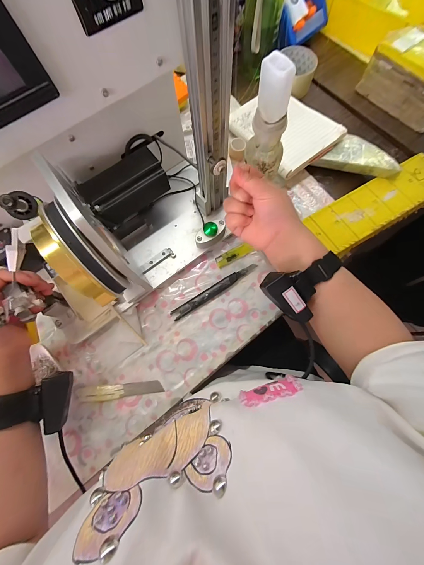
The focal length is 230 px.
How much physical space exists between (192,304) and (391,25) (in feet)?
2.301

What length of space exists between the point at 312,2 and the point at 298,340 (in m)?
0.717

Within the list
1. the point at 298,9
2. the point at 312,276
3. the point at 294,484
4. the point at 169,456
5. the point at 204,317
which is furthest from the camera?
the point at 298,9

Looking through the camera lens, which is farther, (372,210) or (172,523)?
(372,210)

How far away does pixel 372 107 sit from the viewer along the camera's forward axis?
49.1 cm

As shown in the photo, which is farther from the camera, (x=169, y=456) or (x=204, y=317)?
(x=204, y=317)

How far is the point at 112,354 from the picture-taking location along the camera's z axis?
380 millimetres

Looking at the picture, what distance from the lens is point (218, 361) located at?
373 mm

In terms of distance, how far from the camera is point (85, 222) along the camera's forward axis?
0.214 metres

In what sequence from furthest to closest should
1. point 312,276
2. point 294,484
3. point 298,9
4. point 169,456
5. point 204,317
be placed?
point 298,9 → point 204,317 → point 312,276 → point 169,456 → point 294,484

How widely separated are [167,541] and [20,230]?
0.295m

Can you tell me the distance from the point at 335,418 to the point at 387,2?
87.7 cm

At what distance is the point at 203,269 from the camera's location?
0.406m

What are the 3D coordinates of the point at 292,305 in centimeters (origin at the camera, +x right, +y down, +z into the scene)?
(9.7, 2.8, 28.2)

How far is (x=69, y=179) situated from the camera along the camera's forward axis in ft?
1.065

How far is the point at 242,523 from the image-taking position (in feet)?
0.507

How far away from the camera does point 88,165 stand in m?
0.340

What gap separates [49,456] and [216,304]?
31.7cm

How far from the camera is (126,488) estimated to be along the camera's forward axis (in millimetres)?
203

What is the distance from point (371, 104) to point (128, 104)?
49.7 cm

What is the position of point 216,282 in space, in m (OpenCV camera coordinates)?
(0.007, 0.000, 0.401)

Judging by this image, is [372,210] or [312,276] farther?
[372,210]

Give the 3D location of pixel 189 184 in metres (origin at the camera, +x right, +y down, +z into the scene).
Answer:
(-0.041, -0.182, 0.435)
